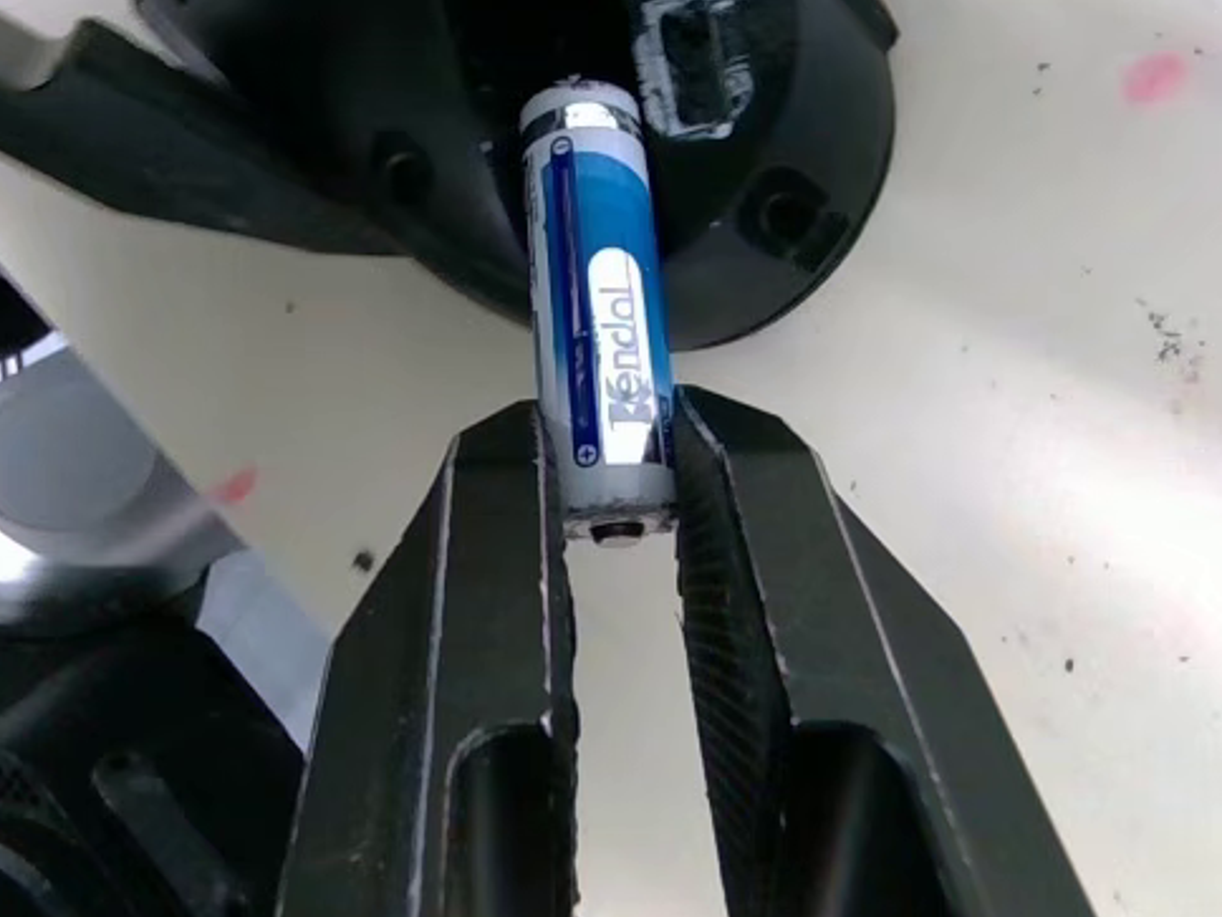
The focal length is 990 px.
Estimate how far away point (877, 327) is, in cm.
11.8
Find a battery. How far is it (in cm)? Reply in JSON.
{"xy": [604, 387], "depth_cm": 9.3}
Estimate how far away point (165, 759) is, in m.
0.27
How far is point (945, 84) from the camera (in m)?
0.12
